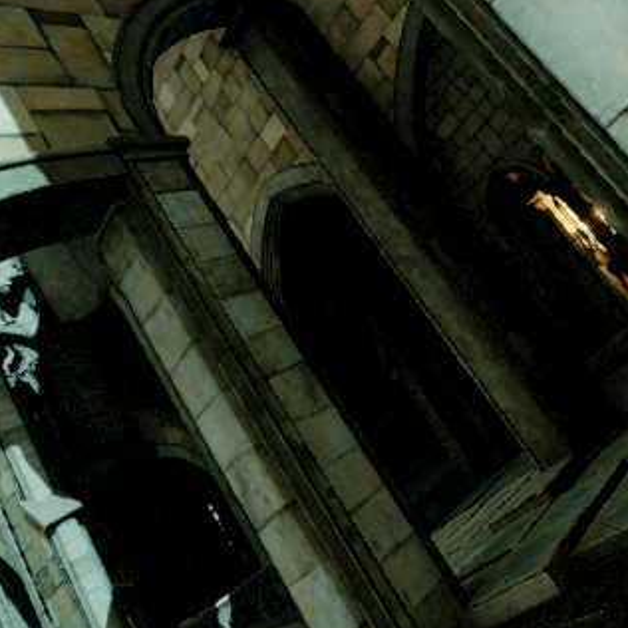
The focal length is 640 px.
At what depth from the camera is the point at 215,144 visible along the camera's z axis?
10.9 m

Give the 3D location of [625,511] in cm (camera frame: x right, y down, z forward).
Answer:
(211, 131, 430)

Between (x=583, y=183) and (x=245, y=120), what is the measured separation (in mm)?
9333

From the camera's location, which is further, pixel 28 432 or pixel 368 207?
pixel 28 432

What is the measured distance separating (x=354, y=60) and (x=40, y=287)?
19.9m

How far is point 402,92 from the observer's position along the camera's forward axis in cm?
793

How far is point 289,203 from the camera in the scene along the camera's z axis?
1018cm

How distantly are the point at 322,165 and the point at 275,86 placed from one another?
1318 millimetres

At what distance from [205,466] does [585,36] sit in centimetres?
2291

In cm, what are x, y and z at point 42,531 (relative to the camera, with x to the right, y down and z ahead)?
(-629, 496, 1759)

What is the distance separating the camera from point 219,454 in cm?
528

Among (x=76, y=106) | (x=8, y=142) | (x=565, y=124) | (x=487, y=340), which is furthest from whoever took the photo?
(x=487, y=340)

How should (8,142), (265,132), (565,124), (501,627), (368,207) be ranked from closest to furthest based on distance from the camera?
(565,124) → (501,627) → (8,142) → (368,207) → (265,132)

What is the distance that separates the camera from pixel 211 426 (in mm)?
5273

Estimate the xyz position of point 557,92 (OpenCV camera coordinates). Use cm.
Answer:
(59, -53, 140)

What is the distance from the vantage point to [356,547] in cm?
472

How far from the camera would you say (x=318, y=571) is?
4774 mm

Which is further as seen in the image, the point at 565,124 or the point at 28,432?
the point at 28,432

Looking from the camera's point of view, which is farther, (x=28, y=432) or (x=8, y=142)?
(x=28, y=432)

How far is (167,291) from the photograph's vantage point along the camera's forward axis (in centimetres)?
533

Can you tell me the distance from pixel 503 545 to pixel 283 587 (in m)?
17.3

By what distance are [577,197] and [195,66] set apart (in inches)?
277

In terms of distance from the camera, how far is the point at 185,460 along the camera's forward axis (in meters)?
24.0
